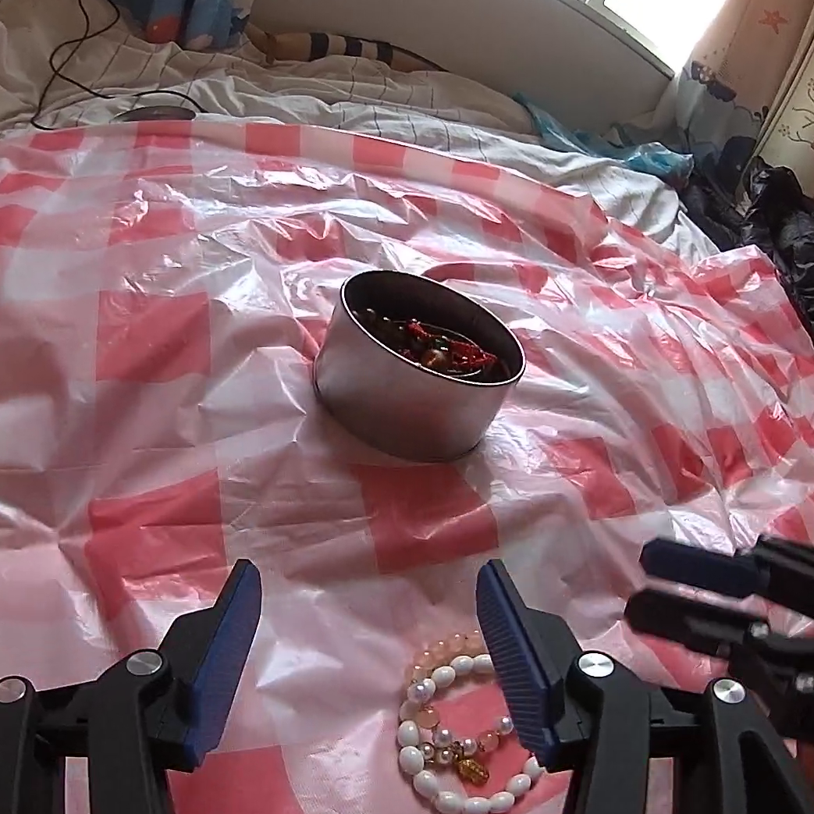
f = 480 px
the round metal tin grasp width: 8.7cm
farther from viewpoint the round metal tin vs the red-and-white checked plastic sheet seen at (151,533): the round metal tin
